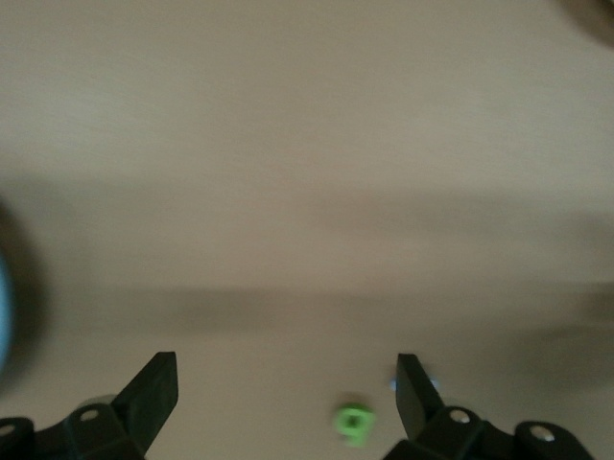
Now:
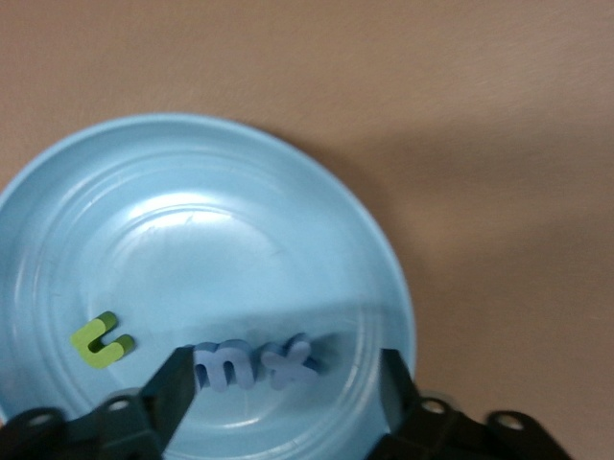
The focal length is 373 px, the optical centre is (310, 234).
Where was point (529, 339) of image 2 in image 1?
[121, 346]
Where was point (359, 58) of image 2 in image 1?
[24, 140]
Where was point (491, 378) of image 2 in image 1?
[95, 368]
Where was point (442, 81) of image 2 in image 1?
[78, 169]
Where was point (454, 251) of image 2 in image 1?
[76, 278]
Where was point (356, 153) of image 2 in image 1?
[16, 199]
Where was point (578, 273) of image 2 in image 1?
[156, 310]
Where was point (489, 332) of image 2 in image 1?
[96, 336]
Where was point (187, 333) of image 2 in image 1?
out of view
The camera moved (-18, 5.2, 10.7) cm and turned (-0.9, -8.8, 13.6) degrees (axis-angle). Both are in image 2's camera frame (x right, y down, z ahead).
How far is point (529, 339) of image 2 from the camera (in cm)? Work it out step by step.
Match in image 1: (121, 346)
Lens distortion: small
Corrected for the turn = (121, 346) rotated by (0.9, 8.8, -13.6) degrees = (217, 366)
Shift in x = 217 - 529 = -312 px
Pixels from centre = 217 - 310 = -93 px
Depth = (focal length * move right - pixels from centre * move ahead) / shift = (373 * (-18) - (-93) * 10.7) / (-312) = (-6714 - (-995.1)) / (-312) = -5718.9 / (-312) = 18.3 cm
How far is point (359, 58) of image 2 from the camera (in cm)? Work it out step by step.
Match in image 1: (24, 140)
Lens distortion: small
Corrected for the turn = (24, 140) rotated by (0.9, 8.8, -13.6) degrees = (92, 200)
Shift in x = 92 - 359 = -267 px
Pixels from centre = 92 - 310 = -218 px
Depth = (focal length * move right - pixels from centre * move ahead) / shift = (373 * (-18) - (-218) * 10.7) / (-267) = (-6714 - (-2332.6)) / (-267) = -4381.4 / (-267) = 16.4 cm
